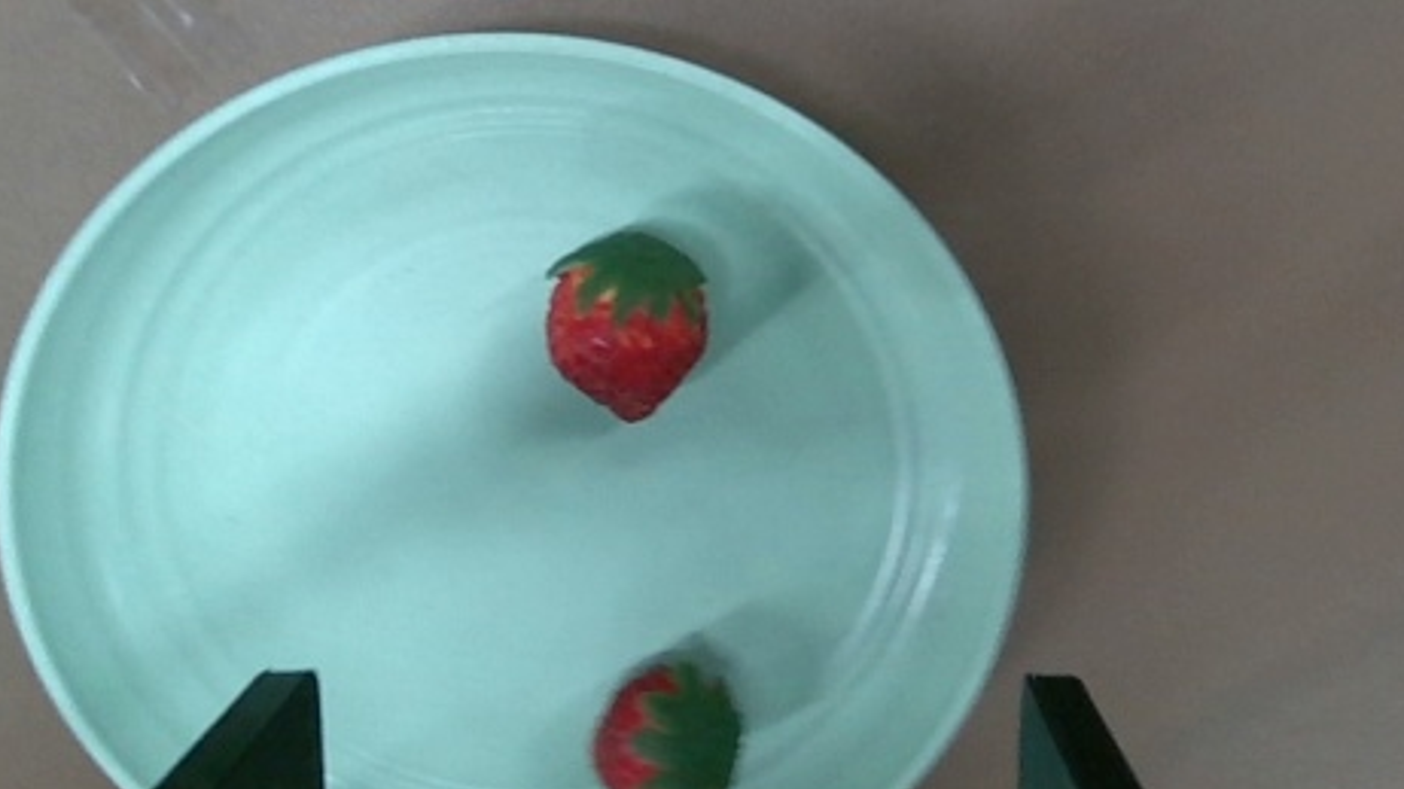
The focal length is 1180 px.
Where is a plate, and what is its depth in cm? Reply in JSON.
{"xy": [226, 394], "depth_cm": 23.9}
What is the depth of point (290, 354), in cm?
23.9
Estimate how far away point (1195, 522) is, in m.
0.267
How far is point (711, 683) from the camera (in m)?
0.261
